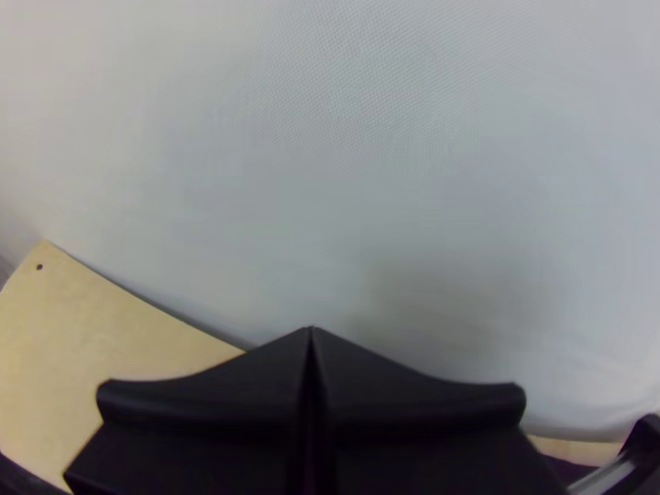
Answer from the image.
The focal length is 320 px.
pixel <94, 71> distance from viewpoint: 105 millimeters
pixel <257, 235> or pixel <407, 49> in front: pixel <407, 49>
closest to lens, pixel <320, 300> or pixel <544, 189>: pixel <544, 189>
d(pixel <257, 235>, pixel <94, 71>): 125 millimeters
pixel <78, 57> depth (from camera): 98 millimeters
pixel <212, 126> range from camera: 123 millimeters
